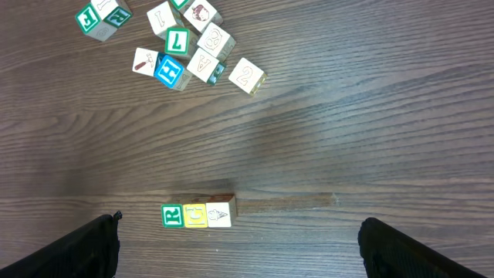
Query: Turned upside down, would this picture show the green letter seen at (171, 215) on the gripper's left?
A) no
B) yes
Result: A) no
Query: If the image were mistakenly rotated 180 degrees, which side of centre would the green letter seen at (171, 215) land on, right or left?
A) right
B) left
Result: A) right
